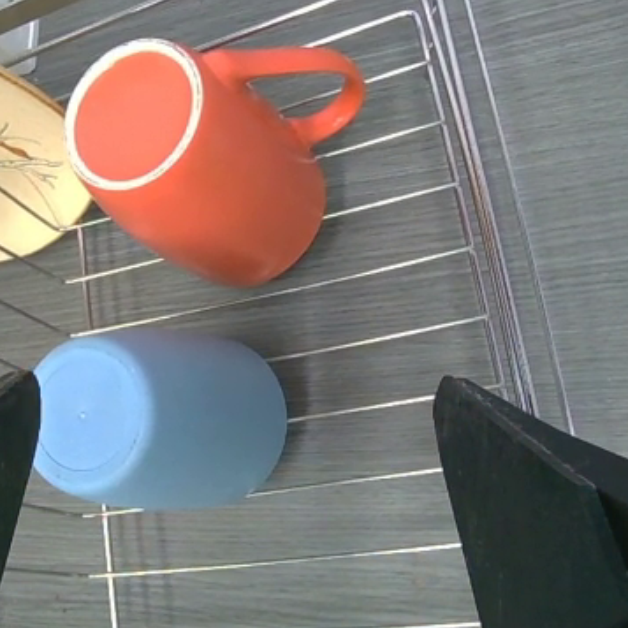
If the hand sits mid-frame, which side of it, left or right, has more room to spare because of the orange mug seen at (x=213, y=178)?
Right.
The matte grey-blue cup seen at (x=162, y=419) would linger in the frame longest under a pan in which direction, right or left?
Left.
